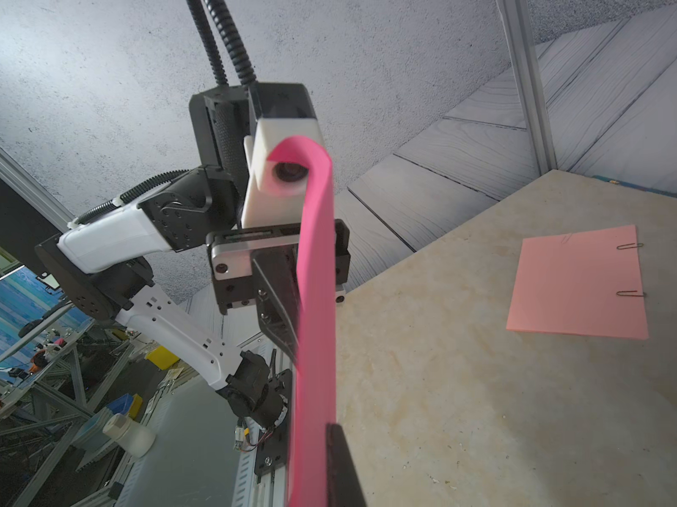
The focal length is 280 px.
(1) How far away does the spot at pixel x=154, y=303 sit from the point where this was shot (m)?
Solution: 0.409 metres from the camera.
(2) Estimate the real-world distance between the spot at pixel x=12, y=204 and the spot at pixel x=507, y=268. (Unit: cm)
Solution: roughly 108.0 centimetres
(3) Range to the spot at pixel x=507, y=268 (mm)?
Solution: Approximately 517 millimetres.
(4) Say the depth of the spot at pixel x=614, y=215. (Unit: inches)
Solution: 19.1 inches, roughly.
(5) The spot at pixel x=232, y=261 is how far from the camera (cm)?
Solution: I'd estimate 16.6 centimetres.
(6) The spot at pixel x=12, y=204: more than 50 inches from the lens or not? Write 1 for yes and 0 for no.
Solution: 0
